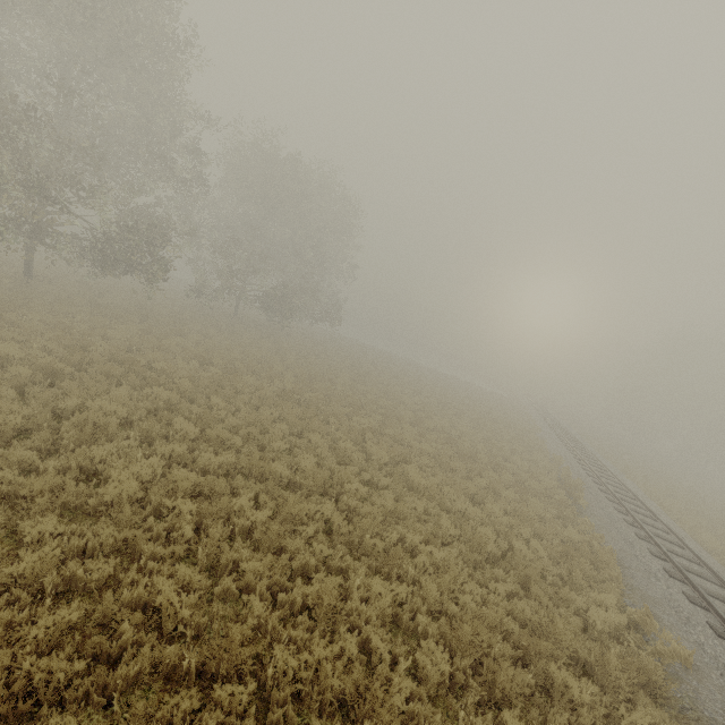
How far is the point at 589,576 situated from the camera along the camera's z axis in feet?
31.8

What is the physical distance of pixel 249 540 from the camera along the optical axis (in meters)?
7.18

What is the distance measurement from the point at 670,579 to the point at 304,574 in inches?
434

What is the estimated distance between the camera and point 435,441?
16.9 meters

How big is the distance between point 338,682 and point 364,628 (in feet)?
4.02

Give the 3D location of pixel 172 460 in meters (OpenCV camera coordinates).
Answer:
(-4.41, 2.28, 8.43)

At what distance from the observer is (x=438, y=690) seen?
18.1 ft

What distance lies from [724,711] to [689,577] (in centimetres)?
531

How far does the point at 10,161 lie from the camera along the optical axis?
46.2 feet

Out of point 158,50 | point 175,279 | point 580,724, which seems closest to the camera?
point 580,724

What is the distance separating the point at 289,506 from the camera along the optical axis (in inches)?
308

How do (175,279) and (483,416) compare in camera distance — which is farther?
(175,279)

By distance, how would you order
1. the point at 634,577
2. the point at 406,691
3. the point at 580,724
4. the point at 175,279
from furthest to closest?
1. the point at 175,279
2. the point at 634,577
3. the point at 580,724
4. the point at 406,691

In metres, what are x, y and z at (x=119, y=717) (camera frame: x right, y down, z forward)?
(-2.58, 3.77, 3.85)

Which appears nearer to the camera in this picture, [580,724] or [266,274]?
[580,724]

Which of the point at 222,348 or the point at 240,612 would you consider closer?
the point at 240,612

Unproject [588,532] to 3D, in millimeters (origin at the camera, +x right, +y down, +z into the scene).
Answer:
(8017, 6048, 12859)

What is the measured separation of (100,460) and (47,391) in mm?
2753

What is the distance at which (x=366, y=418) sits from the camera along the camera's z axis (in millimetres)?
17328

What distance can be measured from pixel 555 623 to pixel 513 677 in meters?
1.82

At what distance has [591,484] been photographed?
18469mm

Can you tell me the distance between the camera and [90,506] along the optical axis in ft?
21.6

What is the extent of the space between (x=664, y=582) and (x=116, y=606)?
1346 centimetres
